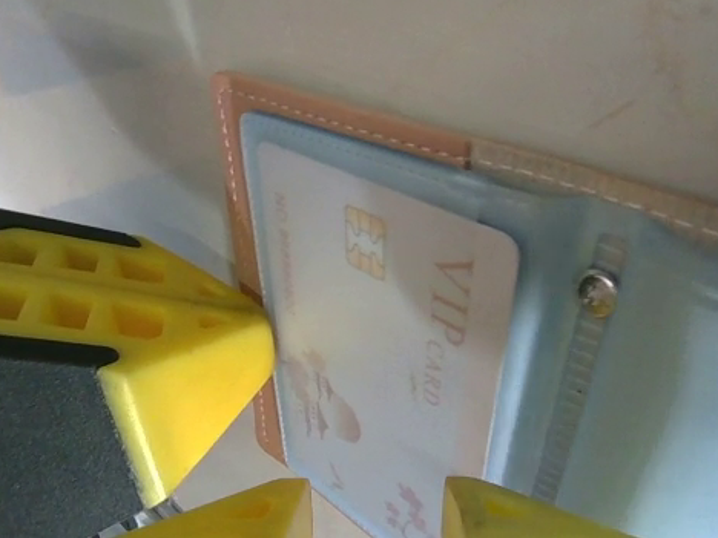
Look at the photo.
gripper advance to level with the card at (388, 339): 2.1 cm
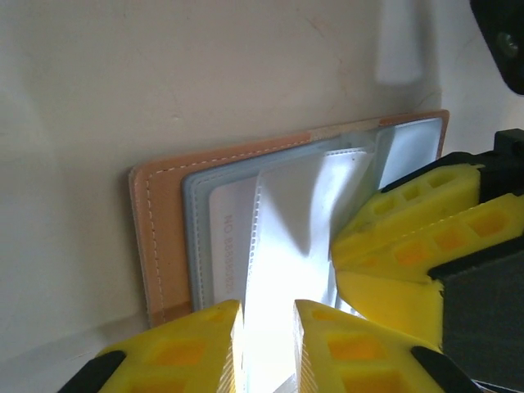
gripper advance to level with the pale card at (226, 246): 0.9 cm
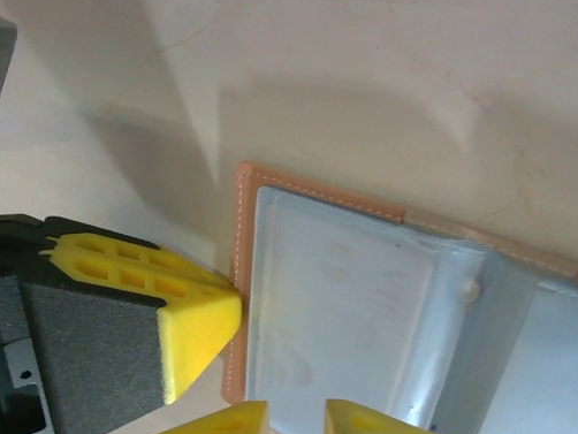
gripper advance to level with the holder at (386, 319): 3.8 cm
